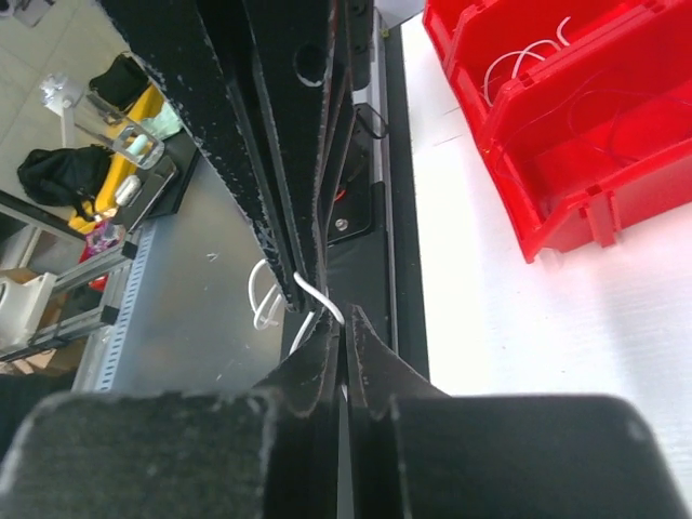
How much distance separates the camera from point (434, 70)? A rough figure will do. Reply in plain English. Its depth is about 51 cm.
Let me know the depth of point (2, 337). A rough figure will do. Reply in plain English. Somewhere near 80 cm.
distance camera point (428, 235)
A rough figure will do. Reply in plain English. Somewhere near 41 cm.
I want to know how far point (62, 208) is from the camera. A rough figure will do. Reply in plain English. It's 199 cm away.
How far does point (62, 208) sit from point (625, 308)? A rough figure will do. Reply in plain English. roughly 233 cm
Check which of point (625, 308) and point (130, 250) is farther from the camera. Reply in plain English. The farther one is point (130, 250).
